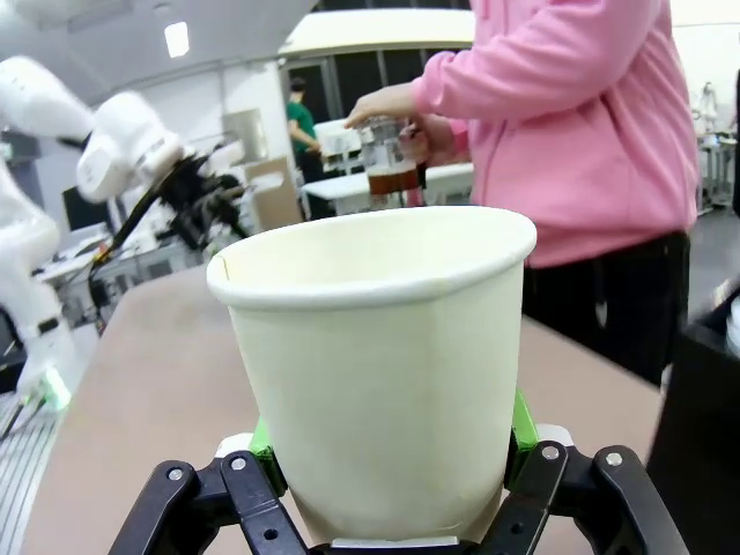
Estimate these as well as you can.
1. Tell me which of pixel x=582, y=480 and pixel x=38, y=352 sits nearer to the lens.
Pixel x=582, y=480.
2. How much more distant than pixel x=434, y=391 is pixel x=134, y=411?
About 36.6 centimetres.
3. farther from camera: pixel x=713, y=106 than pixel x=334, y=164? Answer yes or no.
No.
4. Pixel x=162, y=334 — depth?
About 64.7 centimetres.
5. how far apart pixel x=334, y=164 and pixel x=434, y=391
About 557.7 centimetres.
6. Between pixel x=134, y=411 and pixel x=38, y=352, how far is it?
About 47.2 centimetres.
